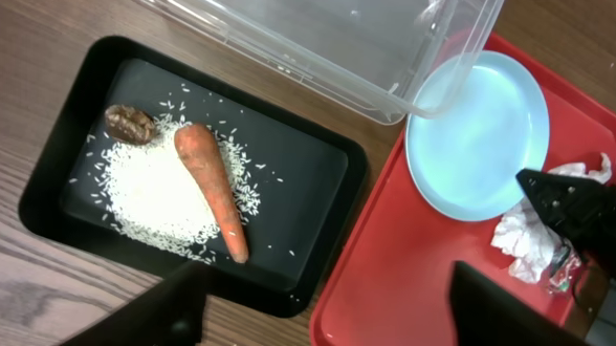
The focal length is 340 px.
Is the carrot to the right of the pale-blue plate at (470, 147) or to the left of it, in the image?
Answer:
left
To head to the black tray at (128, 74), should the pale-blue plate at (470, 147) move down or up in the image?
Answer:
up
As seen in the picture, which way should the gripper move horizontally to close the gap between itself and the black tray at (128, 74)?
Answer:
left
